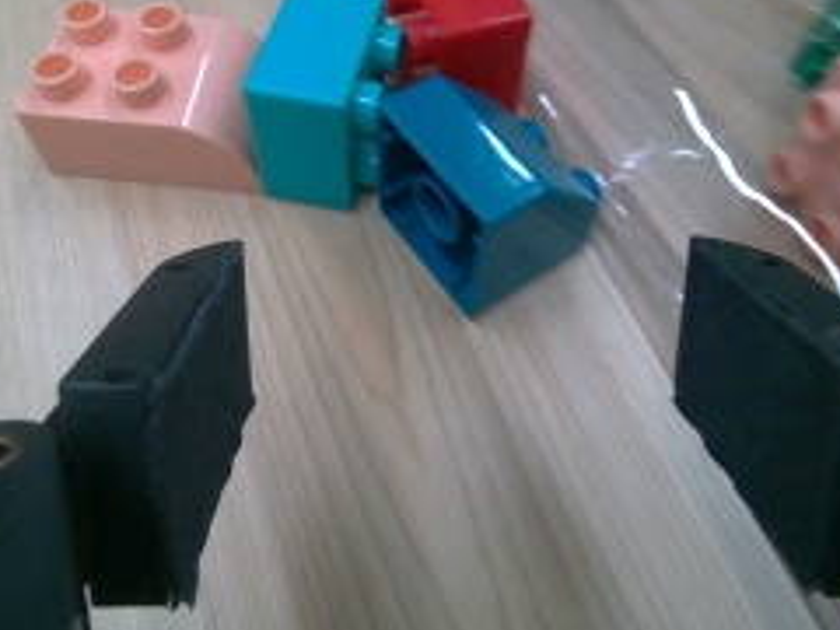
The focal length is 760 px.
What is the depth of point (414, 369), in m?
0.139
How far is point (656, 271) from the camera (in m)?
0.150
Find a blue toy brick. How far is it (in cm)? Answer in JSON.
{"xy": [488, 208], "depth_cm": 12.0}
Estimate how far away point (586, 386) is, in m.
0.137
